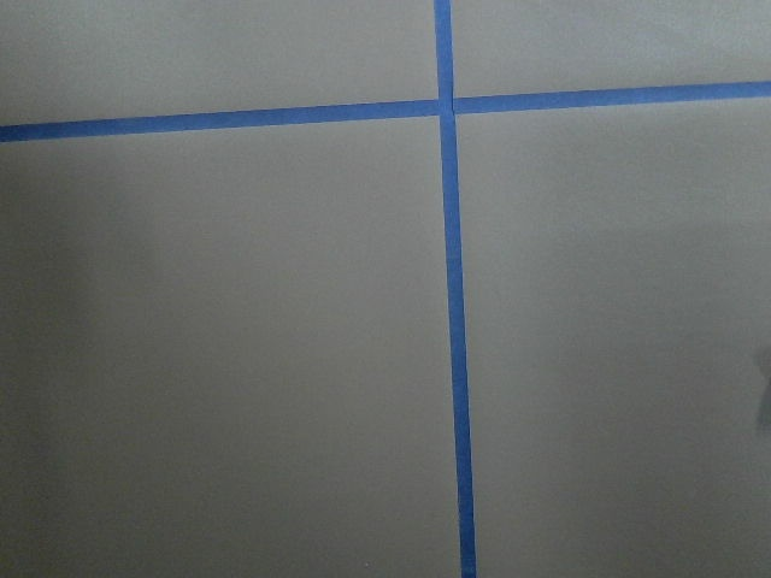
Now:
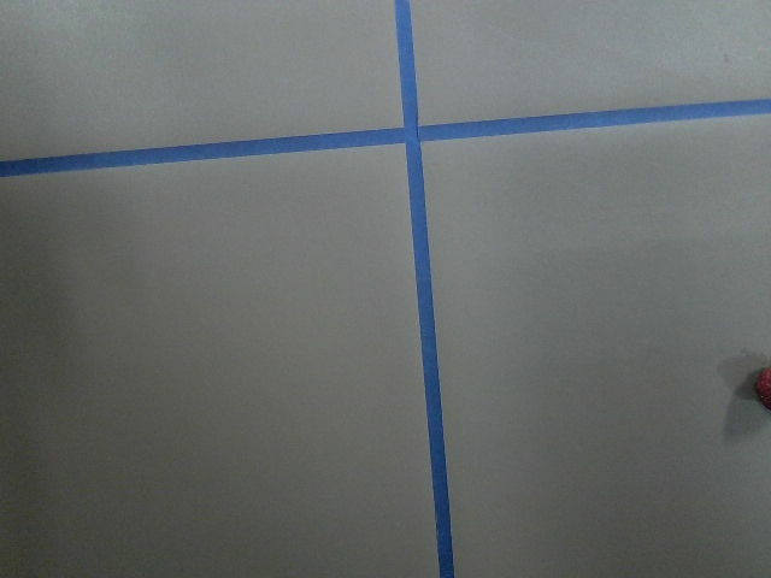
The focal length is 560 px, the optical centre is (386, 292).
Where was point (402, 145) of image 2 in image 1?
[436, 117]
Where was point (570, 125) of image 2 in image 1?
[611, 101]
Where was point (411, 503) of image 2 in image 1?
[433, 486]
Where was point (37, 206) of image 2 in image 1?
[60, 172]
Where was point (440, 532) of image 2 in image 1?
[462, 517]
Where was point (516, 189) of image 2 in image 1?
[552, 166]
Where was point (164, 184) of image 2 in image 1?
[189, 152]
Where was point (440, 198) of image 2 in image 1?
[473, 173]
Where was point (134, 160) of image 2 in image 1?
[159, 127]
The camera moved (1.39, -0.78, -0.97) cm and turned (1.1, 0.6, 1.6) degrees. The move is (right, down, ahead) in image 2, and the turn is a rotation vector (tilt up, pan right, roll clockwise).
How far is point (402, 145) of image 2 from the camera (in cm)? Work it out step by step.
Match in image 1: (436, 117)
Lens distortion: small
Corrected for the turn = (436, 117) rotated by (-1.1, -0.6, -1.6) degrees = (425, 128)
Parallax in x = 425 - 402 = 23 px
Pixels from centre = 425 - 386 = 39 px
Depth = (focal length * move right - pixels from centre * move ahead) / parallax = (560 * 1.39 - 39 * (-0.97)) / 23 = (778.4 - (-37.83)) / 23 = 816.23 / 23 = 35.5 cm
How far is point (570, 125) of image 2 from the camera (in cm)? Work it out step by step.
Match in image 1: (611, 101)
Lens distortion: small
Corrected for the turn = (611, 101) rotated by (-1.1, -0.6, -1.6) degrees = (598, 108)
Parallax in x = 598 - 570 = 28 px
Pixels from centre = 598 - 386 = 212 px
Depth = (focal length * move right - pixels from centre * move ahead) / parallax = (560 * 1.39 - 212 * (-0.97)) / 28 = (778.4 - (-205.64)) / 28 = 984.04 / 28 = 35.1 cm
